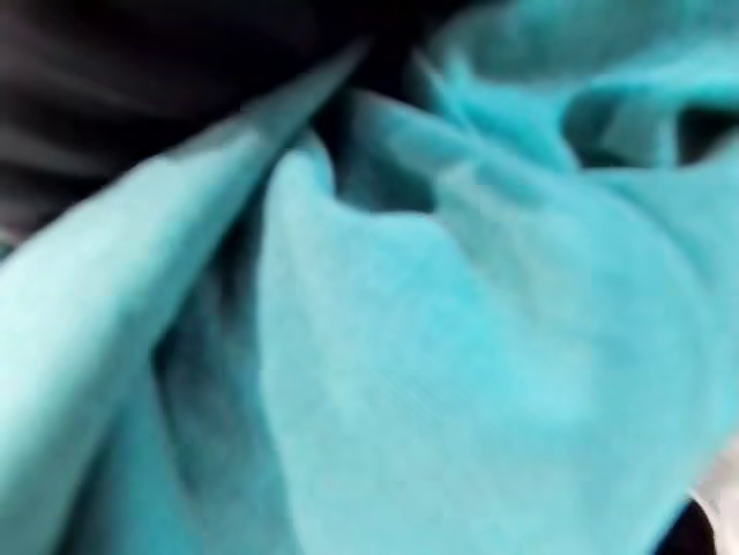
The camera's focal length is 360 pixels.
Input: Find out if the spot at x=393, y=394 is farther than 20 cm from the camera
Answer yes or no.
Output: no
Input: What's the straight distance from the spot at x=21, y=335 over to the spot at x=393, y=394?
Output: 7.1 cm
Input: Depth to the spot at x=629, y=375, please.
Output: 8.0 cm
